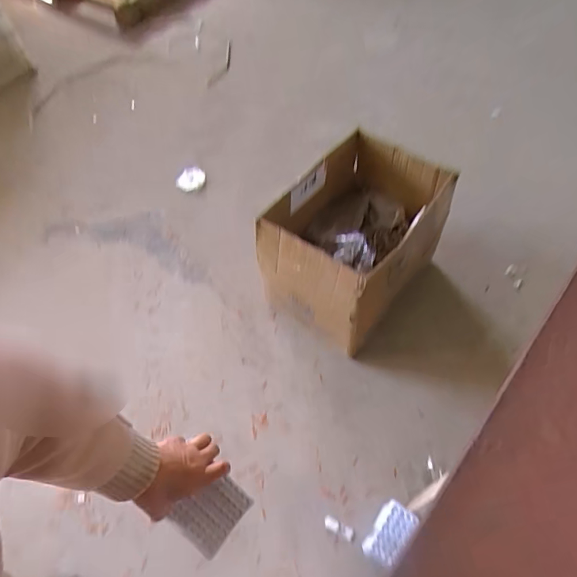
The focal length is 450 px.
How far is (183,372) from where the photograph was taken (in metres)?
1.107

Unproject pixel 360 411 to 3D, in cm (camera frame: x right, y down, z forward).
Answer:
(15.9, 27.1, 99.4)

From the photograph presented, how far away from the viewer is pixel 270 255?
99.3cm

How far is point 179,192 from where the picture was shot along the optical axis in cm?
146.5

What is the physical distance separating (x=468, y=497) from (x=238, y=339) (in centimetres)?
89.2

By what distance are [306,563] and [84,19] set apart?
93.53 inches

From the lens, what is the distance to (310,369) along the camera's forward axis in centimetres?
105.0

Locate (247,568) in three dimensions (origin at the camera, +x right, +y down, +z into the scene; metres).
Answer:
(-0.078, 0.541, 0.871)

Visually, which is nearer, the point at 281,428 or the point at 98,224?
the point at 281,428

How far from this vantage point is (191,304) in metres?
1.200

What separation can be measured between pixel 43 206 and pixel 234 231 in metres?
0.630

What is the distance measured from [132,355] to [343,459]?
599mm

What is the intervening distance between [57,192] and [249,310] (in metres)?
0.823

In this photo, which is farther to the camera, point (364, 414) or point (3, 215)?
point (3, 215)

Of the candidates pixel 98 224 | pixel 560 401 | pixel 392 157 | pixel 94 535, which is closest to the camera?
pixel 560 401

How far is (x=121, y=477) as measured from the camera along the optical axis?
1.607 ft

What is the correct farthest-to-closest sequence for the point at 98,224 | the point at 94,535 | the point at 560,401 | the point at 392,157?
the point at 98,224
the point at 392,157
the point at 94,535
the point at 560,401

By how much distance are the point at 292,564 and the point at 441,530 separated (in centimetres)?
73.7

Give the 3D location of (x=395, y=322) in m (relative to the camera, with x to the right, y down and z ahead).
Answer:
(0.273, 0.087, 1.150)

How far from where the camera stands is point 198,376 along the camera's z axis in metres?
1.095

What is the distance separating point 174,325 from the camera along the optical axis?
1.194 m

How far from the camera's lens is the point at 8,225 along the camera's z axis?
1.485m
